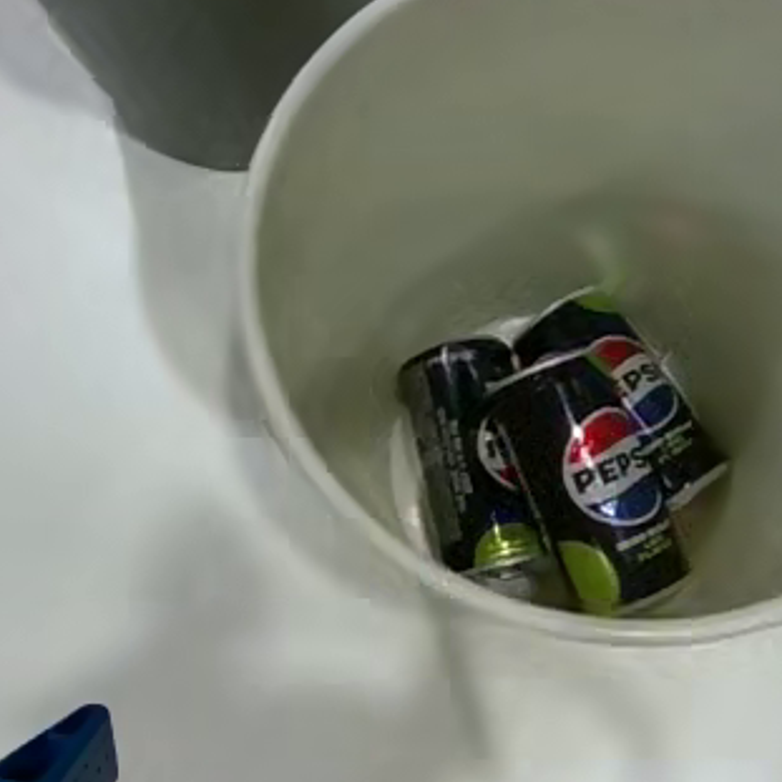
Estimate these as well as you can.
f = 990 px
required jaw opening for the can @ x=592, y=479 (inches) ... 2.0
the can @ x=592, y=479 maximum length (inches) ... 4.0
